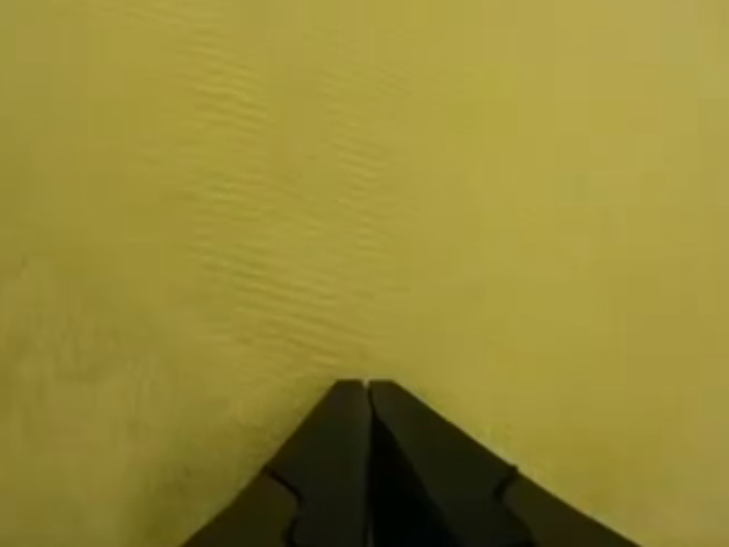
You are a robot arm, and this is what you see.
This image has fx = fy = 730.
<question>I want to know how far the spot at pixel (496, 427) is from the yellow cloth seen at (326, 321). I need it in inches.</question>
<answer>Roughly 1.3 inches.</answer>
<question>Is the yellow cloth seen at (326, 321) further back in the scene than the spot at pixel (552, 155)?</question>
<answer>No.</answer>
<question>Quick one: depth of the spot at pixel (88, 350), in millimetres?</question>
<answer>Roughly 98 millimetres.</answer>
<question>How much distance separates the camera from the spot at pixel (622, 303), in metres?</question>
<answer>Roughly 0.136 metres.</answer>
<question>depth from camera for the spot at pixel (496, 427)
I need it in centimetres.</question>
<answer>Roughly 11.8 centimetres.</answer>
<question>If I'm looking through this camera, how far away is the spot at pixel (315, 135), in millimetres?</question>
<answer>Roughly 119 millimetres.</answer>
